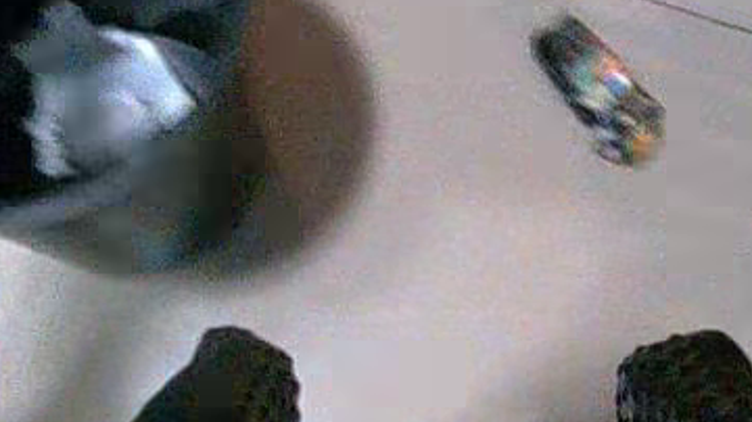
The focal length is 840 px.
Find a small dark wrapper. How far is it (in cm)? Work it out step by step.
Pixel: (600, 92)
Opposite edges: (556, 20), (649, 157)
Span in pixels = sqrt((649 - 556)^2 + (157 - 20)^2) = 166 px
True span: about 12.9 cm
Distance from the camera = focal length * true span / span in pixels = 840 * 12.9 / 166 = 65.3 cm
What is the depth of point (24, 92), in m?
0.63
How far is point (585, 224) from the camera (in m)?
0.64
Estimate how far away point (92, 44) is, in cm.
62.5
